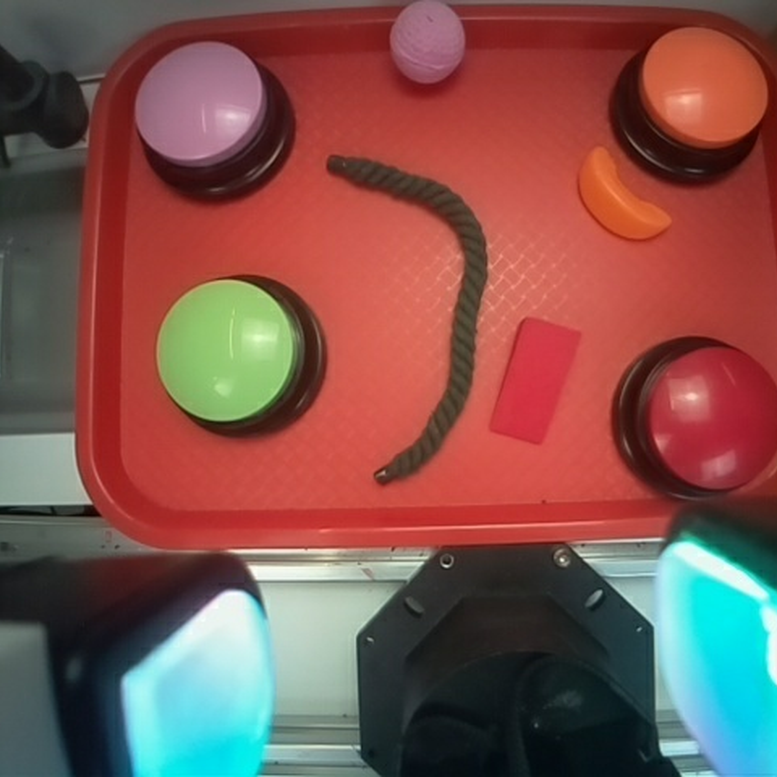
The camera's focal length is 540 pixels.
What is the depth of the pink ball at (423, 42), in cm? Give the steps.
True size ≈ 4.0 cm
Endpoints: (390, 42), (465, 42)
Apparent size = 465 - 390 = 75 px
Depth = focal length × true size / apparent size = 540 × 4.0 / 75 = 28.8 cm
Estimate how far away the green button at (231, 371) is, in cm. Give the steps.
True size ≈ 7.1 cm
Endpoints: (231, 279), (231, 426)
Apparent size = 426 - 279 = 147 px
Depth = focal length × true size / apparent size = 540 × 7.1 / 147 = 26.1 cm
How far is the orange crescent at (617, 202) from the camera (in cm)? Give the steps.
True size ≈ 5.5 cm
Endpoints: (583, 166), (652, 238)
Apparent size = √((652 - 583)² + (238 - 166)²) = 100 px
Depth = focal length × true size / apparent size = 540 × 5.5 / 100 = 29.7 cm
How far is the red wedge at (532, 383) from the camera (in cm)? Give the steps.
True size ≈ 6.3 cm
Endpoints: (516, 439), (551, 324)
Apparent size = √((551 - 516)² + (439 - 324)²) = 120 px
Depth = focal length × true size / apparent size = 540 × 6.3 / 120 = 28.4 cm
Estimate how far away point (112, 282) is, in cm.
28.0
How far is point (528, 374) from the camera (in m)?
0.273
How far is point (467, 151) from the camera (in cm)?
29.7
